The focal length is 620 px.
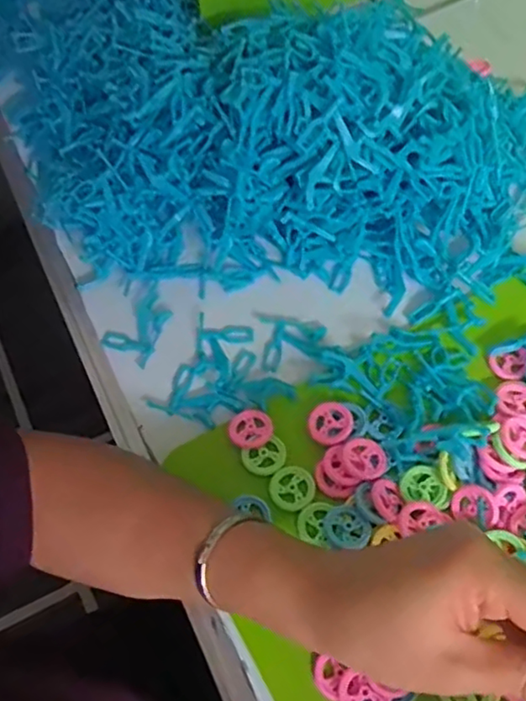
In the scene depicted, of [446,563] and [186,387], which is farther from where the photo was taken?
[186,387]

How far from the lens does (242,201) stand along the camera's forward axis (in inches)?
17.24

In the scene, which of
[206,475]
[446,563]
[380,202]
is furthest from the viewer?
[380,202]

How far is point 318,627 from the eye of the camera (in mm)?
271

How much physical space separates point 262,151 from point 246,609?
301 millimetres

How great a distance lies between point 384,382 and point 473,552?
0.185 m

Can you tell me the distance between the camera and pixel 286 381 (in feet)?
1.428

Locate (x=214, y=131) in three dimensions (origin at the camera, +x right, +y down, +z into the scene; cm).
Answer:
(-3.3, -15.1, 44.9)

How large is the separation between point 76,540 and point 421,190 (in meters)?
0.334

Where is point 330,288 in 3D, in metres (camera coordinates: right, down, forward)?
(0.052, -0.046, 0.478)

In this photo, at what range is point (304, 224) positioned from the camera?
18.19 inches

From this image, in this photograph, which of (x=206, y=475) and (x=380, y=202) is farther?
(x=380, y=202)

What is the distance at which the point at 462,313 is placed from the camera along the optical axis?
457mm

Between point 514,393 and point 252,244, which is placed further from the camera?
point 252,244

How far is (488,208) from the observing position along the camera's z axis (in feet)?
1.596

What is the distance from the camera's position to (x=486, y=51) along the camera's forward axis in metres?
0.594

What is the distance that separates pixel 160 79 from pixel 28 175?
154 mm

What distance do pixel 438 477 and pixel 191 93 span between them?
31.1 cm

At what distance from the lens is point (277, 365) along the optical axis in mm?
450

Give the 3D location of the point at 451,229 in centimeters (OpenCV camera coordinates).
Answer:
(14.0, -8.9, 46.8)

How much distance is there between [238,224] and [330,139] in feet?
0.295

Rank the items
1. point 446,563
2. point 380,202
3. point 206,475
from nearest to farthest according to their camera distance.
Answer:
point 446,563
point 206,475
point 380,202

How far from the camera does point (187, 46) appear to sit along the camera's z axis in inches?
19.48
